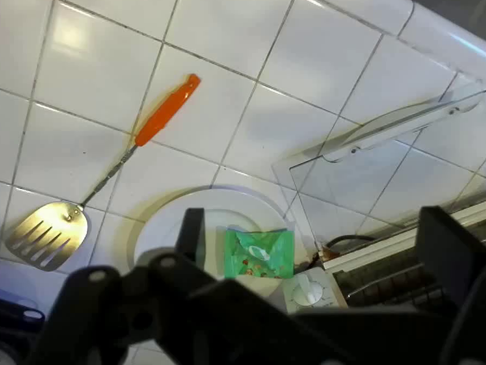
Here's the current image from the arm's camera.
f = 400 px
> Give your best guess for how wide the small green packet at <259, 252> is. Tell me briefly.
The small green packet at <259, 252> is approximately 6.3 cm in width.
> Please, the length of the small green packet at <259, 252>? Tell me briefly.
A ruler laid along the small green packet at <259, 252> would read about 9.4 cm.
> Can you measure the small green packet at <259, 252> to the spatula at <46, 238>? Tell me briefly.
Straight-line distance, the small green packet at <259, 252> to the spatula at <46, 238>: 27.7 cm.
